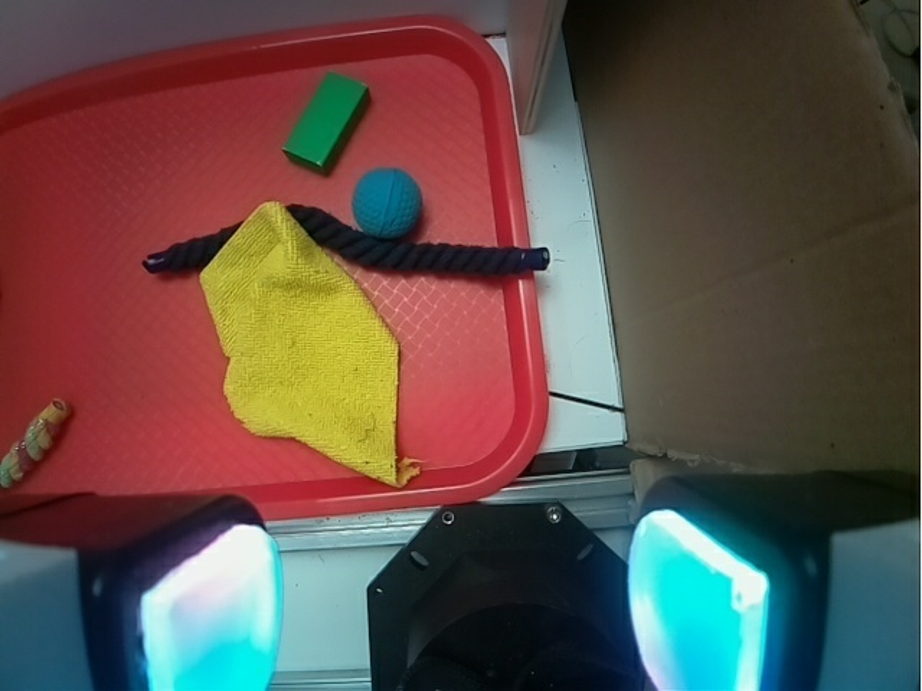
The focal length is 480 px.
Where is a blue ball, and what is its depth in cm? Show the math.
Pixel: (388, 202)
Edges: (352, 202), (421, 202)
Size in pixels = 421 − 352 = 69 px
Real size ≈ 3.9 cm
Distance from the camera = focal length × real size ÷ size in pixels = 480 × 3.9 ÷ 69 = 27.1 cm
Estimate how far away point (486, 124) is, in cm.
29.7
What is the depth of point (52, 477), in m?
0.286
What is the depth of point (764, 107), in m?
0.140
